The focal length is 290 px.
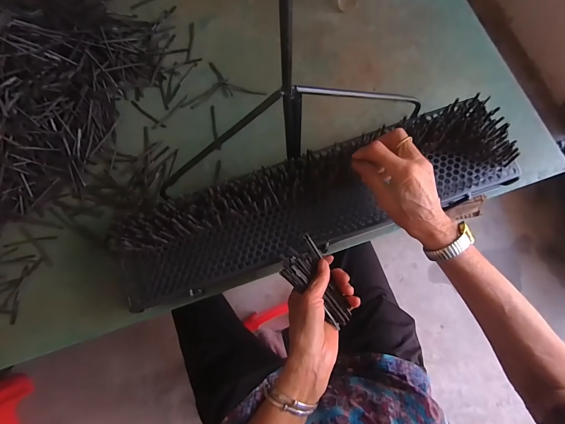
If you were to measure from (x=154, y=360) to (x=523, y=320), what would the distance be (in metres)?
1.074

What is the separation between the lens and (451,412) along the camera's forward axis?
3.269 feet

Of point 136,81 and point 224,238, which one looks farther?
point 136,81

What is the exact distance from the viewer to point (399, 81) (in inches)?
22.41

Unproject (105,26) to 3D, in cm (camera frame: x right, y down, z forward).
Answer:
(-35.9, -37.7, 58.1)

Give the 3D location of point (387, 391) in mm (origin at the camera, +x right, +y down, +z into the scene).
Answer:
(153, 261, 415)

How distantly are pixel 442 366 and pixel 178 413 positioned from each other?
94.5 centimetres

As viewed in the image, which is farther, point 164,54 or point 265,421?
point 164,54

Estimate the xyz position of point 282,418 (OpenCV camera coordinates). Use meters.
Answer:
(0.000, 0.220, 0.305)

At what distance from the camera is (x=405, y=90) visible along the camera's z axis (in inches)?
22.21

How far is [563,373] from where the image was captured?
1.007ft

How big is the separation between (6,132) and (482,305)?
750 millimetres

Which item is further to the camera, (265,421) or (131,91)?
(131,91)

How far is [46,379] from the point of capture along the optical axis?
1.009 m

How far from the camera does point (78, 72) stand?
1.759 feet

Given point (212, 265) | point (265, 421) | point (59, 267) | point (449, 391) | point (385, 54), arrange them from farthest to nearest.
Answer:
1. point (449, 391)
2. point (385, 54)
3. point (59, 267)
4. point (212, 265)
5. point (265, 421)

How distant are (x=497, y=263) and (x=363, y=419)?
3.628 ft

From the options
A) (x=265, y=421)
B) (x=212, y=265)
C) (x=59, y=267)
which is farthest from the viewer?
(x=59, y=267)

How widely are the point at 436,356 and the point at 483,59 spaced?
968 mm

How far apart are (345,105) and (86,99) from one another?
0.501 m

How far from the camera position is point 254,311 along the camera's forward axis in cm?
107.8

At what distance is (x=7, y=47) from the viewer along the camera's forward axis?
446 mm

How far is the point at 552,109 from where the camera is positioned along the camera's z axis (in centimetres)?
120.7
